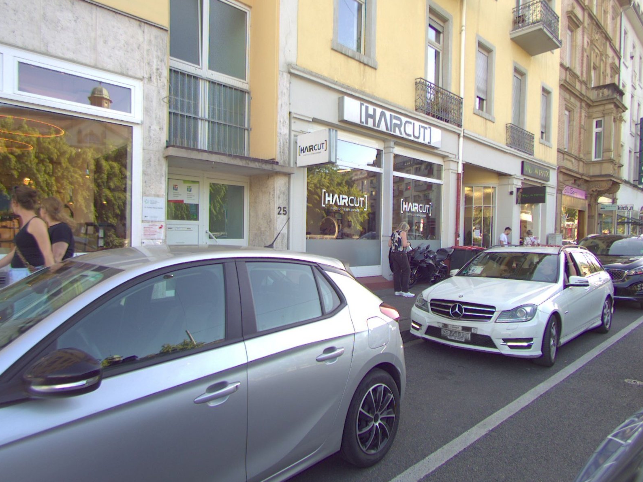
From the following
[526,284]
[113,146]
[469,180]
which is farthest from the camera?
[469,180]

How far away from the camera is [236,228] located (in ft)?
27.2

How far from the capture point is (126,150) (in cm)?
628

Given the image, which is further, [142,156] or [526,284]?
[142,156]

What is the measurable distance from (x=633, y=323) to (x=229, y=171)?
7864mm

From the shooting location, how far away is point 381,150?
34.1 ft

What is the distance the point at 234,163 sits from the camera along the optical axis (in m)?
6.97

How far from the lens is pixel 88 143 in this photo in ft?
27.4

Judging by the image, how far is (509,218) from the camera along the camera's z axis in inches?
619

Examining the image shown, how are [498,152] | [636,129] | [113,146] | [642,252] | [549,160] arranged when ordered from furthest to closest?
[636,129] > [549,160] > [498,152] > [642,252] > [113,146]

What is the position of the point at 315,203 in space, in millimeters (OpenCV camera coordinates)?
(-247, -1397, 15490)

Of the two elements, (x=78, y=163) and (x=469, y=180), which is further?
(x=469, y=180)

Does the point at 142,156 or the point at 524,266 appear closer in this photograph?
the point at 142,156

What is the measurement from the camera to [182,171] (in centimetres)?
722

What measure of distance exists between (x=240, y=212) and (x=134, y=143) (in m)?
3.00

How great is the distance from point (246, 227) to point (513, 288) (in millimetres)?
5023

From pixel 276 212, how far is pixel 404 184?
8676 millimetres

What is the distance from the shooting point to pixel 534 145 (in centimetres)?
1656

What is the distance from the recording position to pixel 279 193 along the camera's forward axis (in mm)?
7686

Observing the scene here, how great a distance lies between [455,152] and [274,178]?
272 inches

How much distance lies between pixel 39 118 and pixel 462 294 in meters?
6.46

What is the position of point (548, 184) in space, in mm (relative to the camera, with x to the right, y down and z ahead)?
(9841, -2388, 18143)

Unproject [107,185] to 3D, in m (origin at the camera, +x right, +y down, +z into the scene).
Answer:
(-4.01, -1.01, 7.31)
